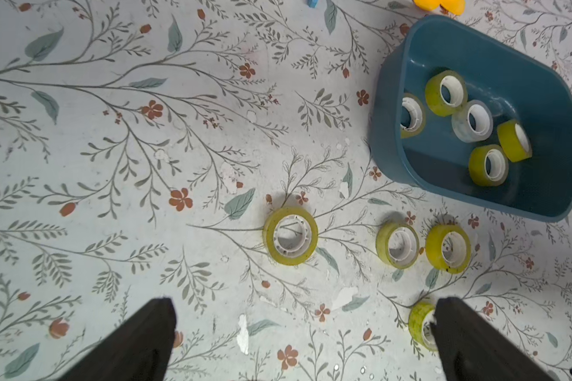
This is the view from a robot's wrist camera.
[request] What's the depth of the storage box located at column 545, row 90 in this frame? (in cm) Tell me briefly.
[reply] Its depth is about 35.7 centimeters.
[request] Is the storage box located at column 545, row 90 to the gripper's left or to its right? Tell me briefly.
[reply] Pretty sure it's right.
